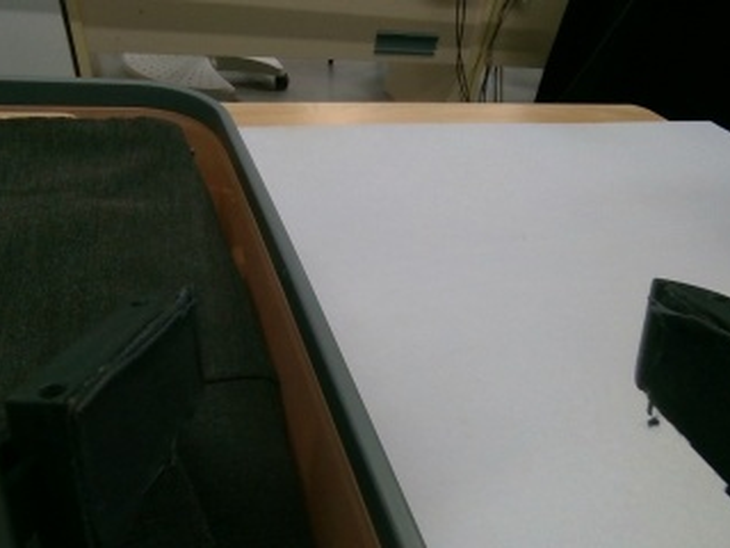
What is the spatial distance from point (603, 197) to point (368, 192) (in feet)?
0.664

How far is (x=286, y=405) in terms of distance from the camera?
0.144 metres

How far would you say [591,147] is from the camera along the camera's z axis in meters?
0.486

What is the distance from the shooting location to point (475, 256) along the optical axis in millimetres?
313

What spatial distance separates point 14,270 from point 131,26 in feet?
4.336

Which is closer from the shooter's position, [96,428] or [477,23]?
[96,428]

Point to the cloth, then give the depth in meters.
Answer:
[30,229], 0.144 meters

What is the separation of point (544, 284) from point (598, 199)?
0.145 m

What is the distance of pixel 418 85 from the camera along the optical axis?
1.877m

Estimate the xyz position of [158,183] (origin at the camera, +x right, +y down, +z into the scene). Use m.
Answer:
(-0.073, -0.032, 0.175)

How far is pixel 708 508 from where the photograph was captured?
0.204 meters

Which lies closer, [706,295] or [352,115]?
[706,295]

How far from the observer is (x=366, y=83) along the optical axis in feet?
7.365

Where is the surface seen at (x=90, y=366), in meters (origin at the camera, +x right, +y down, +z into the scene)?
(-0.035, 0.012, 0.063)

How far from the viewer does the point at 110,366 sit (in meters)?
0.064

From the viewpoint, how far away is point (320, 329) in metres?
0.125

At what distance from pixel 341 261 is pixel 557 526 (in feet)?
0.556
